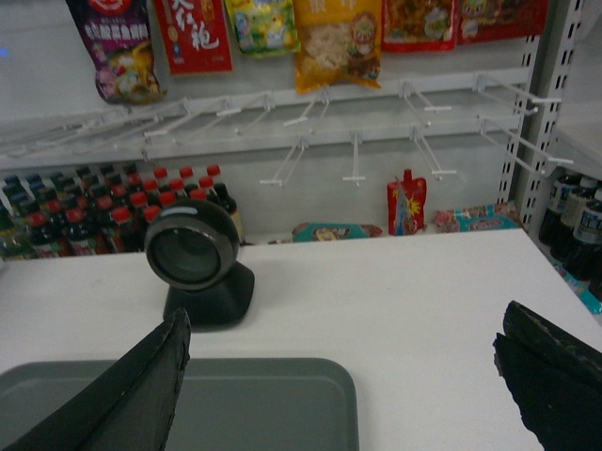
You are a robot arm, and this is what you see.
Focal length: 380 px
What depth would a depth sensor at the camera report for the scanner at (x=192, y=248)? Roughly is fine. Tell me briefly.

The z-distance from the camera to the scanner at (x=192, y=248) is 0.38 m.

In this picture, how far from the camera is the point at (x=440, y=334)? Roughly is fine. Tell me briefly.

The point at (x=440, y=334) sits 0.37 m from the camera.

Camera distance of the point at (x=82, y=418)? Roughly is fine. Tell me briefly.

The range from the camera to the point at (x=82, y=418) is 0.06 m.

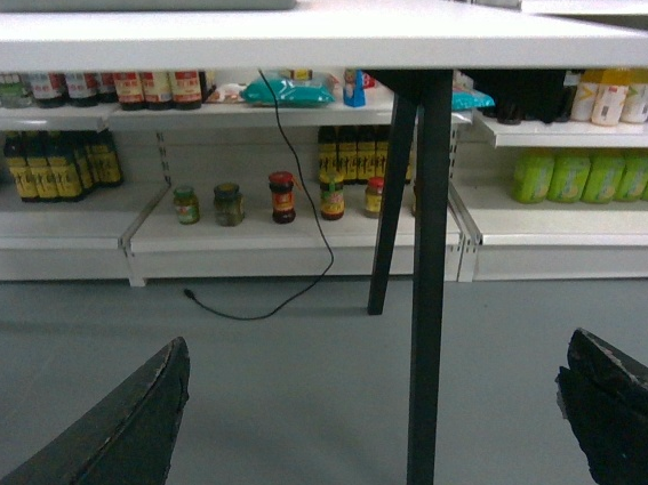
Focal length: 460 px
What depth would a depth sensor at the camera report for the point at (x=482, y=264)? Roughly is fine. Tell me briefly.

The z-distance from the camera to the point at (x=482, y=264) is 1.30 m.

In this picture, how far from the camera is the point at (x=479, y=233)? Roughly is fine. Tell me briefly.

The point at (x=479, y=233) sits 1.24 m from the camera.

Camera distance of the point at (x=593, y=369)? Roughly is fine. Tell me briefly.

The range from the camera to the point at (x=593, y=369) is 0.09 m.

